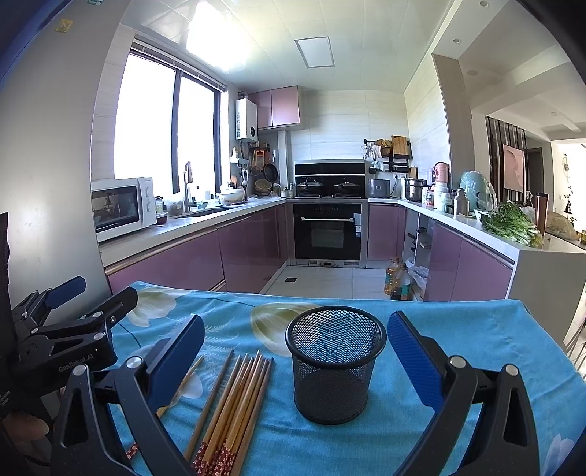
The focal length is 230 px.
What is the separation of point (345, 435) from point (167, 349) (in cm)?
19.1

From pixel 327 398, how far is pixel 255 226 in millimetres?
1652

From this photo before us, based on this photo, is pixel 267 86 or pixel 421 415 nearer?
pixel 421 415

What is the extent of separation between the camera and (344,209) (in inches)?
93.33

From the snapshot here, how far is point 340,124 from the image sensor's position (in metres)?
2.585

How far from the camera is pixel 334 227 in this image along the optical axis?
245.6 centimetres

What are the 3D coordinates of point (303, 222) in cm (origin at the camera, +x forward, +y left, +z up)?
(252.0, -10.1, 35.2)

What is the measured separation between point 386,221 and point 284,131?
1768 mm

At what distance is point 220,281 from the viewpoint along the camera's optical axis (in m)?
1.250

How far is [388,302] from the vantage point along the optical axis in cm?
37.5

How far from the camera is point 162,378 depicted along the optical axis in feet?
0.207

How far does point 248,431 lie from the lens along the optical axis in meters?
0.169

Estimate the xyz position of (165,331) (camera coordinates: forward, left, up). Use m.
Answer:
(0.322, 0.220, -0.133)

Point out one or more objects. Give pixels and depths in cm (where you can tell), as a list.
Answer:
- blue floral tablecloth (458, 330): 27.9 cm
- black mesh cup (335, 363)

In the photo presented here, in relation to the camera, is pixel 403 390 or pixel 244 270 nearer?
pixel 403 390

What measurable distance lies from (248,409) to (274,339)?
0.129 metres

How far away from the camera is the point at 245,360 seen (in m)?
0.274

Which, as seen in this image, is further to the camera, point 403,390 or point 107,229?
point 107,229
